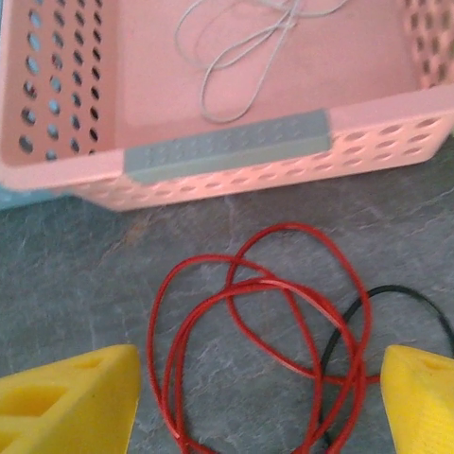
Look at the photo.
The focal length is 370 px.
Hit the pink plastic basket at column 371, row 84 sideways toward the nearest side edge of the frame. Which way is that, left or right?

Right.

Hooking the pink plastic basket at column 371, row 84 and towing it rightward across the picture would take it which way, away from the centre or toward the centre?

Away from the centre.

